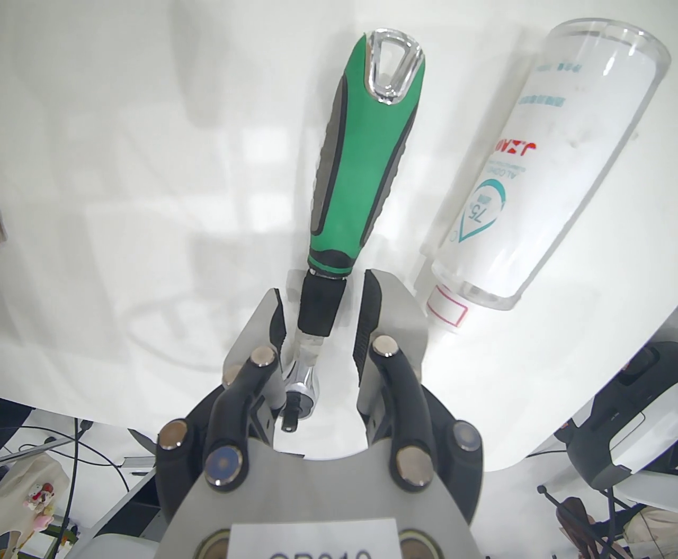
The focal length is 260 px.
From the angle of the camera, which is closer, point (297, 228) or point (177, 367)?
point (297, 228)

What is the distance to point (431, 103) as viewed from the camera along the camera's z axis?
98mm

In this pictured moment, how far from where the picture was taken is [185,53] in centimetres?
9.0

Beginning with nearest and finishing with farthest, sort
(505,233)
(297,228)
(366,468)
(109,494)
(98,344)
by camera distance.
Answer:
(366,468), (505,233), (297,228), (98,344), (109,494)

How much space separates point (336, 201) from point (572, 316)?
164 mm

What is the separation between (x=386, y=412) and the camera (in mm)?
73

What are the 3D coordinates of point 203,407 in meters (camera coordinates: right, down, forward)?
(-0.039, 0.039, 0.078)

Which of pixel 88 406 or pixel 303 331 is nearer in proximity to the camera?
pixel 303 331

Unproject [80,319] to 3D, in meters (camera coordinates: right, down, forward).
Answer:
(-0.159, 0.024, 0.156)

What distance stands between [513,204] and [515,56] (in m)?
0.061

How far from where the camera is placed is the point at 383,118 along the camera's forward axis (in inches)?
3.19

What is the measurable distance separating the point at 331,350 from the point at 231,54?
0.513 feet

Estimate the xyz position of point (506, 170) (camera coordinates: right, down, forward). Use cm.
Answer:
(6.2, -4.0, 8.7)

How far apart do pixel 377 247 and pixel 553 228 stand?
2.80 inches

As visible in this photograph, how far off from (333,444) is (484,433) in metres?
0.129

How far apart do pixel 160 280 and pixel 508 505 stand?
7.608ft

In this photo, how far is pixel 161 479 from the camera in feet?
0.198

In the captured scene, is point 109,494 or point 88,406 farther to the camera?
point 109,494

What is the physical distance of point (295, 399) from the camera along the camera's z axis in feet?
0.506

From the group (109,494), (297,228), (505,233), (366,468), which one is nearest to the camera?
(366,468)

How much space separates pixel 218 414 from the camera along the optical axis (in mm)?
68

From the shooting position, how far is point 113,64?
9.1 cm

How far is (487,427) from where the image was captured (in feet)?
0.675
